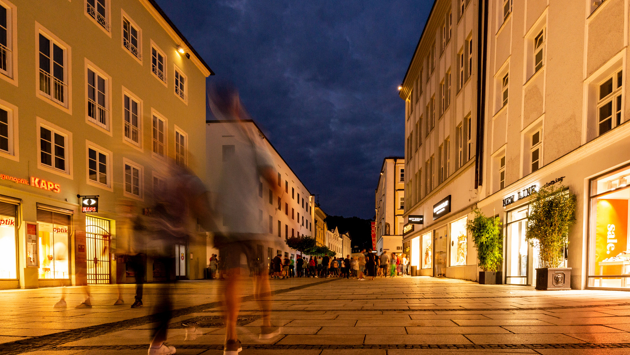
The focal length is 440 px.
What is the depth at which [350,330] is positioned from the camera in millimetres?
4818

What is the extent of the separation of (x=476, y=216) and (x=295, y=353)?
16.8 metres

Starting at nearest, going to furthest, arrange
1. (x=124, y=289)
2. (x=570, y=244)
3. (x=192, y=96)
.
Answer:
(x=570, y=244)
(x=124, y=289)
(x=192, y=96)

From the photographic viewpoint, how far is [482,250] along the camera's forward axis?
16486 mm

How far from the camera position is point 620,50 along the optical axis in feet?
32.1

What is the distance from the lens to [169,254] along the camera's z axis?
398cm

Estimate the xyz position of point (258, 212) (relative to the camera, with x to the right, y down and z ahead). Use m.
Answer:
(-0.48, 0.30, 3.75)

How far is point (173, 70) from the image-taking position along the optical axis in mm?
25583

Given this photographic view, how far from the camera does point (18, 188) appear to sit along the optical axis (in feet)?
46.3

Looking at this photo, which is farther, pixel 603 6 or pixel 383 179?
pixel 383 179

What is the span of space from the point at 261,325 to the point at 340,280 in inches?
756

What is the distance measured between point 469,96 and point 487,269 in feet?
28.1

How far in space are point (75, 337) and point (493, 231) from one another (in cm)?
1467

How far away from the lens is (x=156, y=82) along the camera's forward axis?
2357cm

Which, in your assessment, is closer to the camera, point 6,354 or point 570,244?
point 6,354

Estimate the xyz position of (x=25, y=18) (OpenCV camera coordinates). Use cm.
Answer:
(-956, -524, 1473)

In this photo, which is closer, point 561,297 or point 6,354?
point 6,354

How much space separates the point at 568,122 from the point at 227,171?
37.4 ft

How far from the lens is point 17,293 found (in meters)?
12.0

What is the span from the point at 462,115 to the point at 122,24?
1672 centimetres

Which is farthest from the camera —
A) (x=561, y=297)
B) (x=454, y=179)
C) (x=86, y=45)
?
(x=454, y=179)

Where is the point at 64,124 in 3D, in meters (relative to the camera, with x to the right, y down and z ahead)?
(-9.30, -1.97, 16.55)

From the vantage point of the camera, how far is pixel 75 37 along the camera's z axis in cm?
1739
